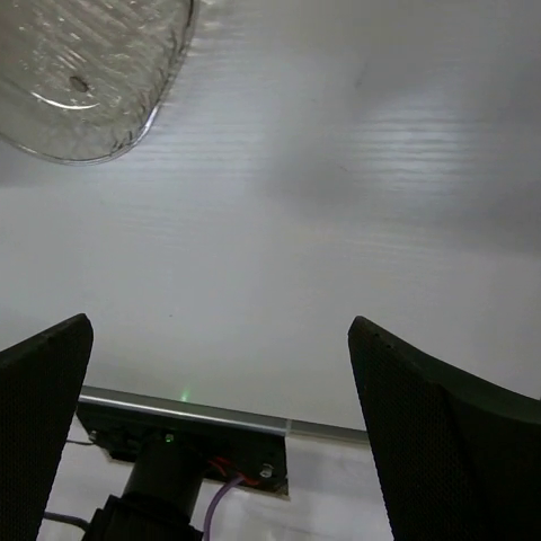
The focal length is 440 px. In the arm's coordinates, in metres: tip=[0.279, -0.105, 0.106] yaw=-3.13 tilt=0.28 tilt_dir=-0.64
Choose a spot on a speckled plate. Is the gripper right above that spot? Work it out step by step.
Speckled plate: pixel (70, 78)
Where the gripper would land: (269, 186)
Offset right in the image ~ -0.095 m
Offset up in the image ~ 0.046 m
Image right, in the arm's axes = (cos(yaw), sin(yaw)) = (cos(-3.13), sin(-3.13)) = (-1.000, -0.012)
Image up, in the arm's axes = (-sin(yaw), cos(yaw)) = (0.012, -1.000)
Move = offset right * image right + offset up * image up = -0.095 * (-1.000, -0.012) + 0.046 * (0.012, -1.000) = (0.096, -0.045) m
New position = tip + move = (0.279, -0.105) + (0.096, -0.045) = (0.375, -0.150) m
Distance to move = sqrt(0.096**2 + (-0.045)**2) = 0.106 m
Lined up (within 0.02 m)? 0.106 >= 0.02, so no
